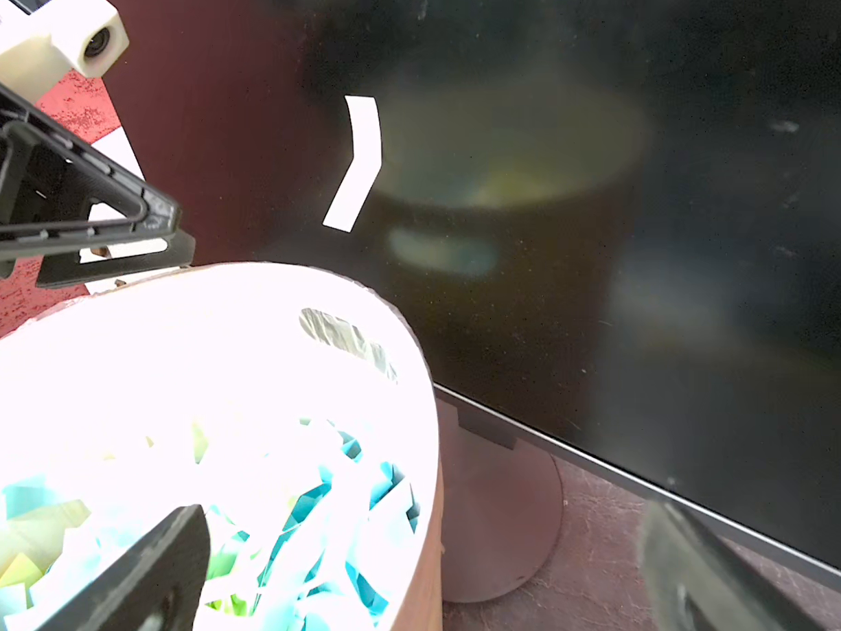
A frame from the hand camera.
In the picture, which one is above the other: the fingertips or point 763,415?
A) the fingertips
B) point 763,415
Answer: B) point 763,415
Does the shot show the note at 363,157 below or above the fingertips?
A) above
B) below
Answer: A) above
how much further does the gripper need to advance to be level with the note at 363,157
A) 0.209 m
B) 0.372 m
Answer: A) 0.209 m
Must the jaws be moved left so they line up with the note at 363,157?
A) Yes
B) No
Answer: A) Yes
